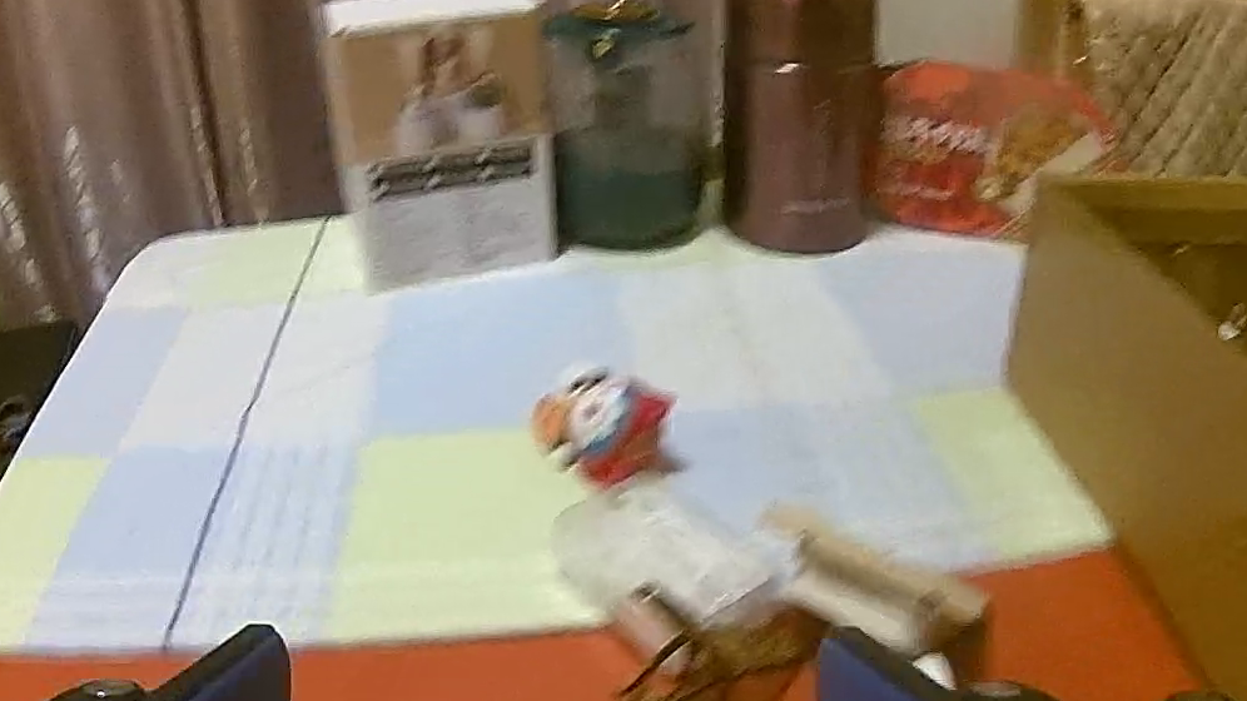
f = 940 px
Name the smaller of the two real objects: the brown canister or the small red figurine.
The small red figurine.

From what you can see on screen, is the small red figurine up or down from the brown canister?
Down.

In this wrist-camera shot, is the brown canister to the right or the left of the small red figurine?
Right.

